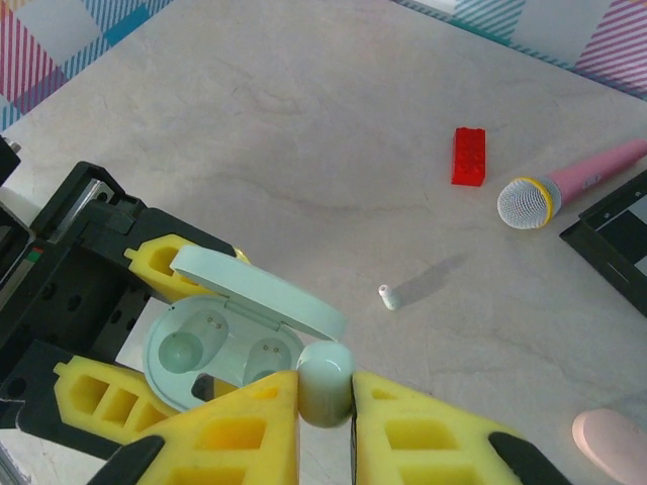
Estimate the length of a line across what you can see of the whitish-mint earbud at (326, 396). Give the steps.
Real size ≈ 1.9 cm
Opposite edges: (326, 341), (326, 427)
Apparent size = 427 - 341 = 86 px
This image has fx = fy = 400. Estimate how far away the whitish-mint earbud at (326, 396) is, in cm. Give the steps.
Distance = focal length · real size / apparent size = 400 · 1.9 / 86 = 8.8 cm
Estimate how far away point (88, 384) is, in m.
0.132
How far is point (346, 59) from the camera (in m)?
0.534
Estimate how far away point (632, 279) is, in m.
0.344
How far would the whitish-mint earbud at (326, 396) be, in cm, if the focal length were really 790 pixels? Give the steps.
Distance = focal length · real size / apparent size = 790 · 1.9 / 86 = 17.5 cm
